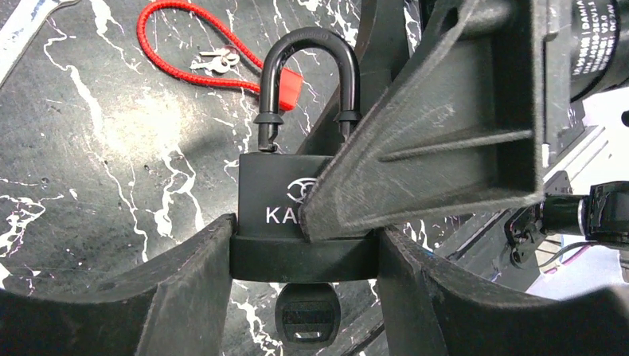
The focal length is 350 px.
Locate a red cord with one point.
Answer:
[190, 78]

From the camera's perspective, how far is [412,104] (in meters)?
0.11

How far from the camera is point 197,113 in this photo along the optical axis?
285 millimetres

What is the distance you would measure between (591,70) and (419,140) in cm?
8.6

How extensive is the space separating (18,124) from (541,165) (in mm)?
294

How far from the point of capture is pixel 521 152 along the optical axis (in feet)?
0.38

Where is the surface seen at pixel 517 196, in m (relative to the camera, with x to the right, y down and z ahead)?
(0.068, 0.006, 0.115)

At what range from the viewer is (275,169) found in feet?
0.42

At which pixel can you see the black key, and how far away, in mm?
(307, 315), 134 mm

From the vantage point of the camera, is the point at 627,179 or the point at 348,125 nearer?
the point at 348,125

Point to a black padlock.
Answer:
(270, 191)

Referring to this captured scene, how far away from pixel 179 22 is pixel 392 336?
0.921 feet

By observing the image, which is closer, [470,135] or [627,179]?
[470,135]

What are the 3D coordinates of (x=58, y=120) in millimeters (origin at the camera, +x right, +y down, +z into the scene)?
(-178, -40, 235)

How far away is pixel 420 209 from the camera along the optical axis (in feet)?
0.39

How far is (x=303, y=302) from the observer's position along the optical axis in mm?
133

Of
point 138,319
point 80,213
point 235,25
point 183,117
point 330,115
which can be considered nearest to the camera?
point 138,319

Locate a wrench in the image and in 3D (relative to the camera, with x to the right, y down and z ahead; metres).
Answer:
(15, 33), at (-0.197, -0.095, 0.223)

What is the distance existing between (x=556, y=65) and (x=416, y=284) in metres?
0.09

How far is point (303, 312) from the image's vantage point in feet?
0.44

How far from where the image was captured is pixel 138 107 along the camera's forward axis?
0.26 meters
